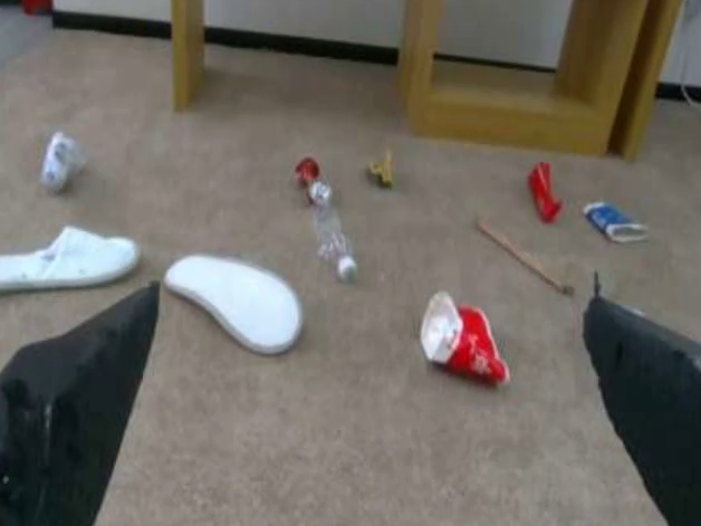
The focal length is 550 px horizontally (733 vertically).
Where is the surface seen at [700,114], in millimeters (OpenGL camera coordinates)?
(1355, 429, -2180)

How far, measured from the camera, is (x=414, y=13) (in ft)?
5.393

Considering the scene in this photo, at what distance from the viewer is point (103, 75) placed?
164.6 cm

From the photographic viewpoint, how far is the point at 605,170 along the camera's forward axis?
156.6cm

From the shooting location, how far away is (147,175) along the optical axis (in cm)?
118.7

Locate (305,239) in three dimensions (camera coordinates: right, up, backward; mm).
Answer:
(-89, 34, -1066)

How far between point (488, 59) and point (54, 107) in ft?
5.044

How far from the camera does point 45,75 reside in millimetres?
1584

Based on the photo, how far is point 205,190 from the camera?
1167 millimetres

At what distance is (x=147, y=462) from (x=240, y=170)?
0.718m

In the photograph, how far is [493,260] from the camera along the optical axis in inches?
43.25

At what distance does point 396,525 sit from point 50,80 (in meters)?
1.456

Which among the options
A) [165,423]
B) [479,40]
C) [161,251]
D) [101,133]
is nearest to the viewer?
[165,423]

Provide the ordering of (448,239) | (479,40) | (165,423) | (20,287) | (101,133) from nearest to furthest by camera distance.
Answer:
(165,423), (20,287), (448,239), (101,133), (479,40)

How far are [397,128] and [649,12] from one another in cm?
73.0

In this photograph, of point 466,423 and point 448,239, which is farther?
point 448,239

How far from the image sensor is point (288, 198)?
1187mm

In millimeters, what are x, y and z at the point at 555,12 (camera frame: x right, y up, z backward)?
(769, 704, -2125)

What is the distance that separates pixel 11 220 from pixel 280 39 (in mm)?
1280

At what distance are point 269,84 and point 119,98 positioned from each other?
1.532 feet

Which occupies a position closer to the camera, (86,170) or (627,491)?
(627,491)

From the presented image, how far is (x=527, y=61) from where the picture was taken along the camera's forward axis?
218.2 centimetres

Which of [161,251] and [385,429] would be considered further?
[161,251]
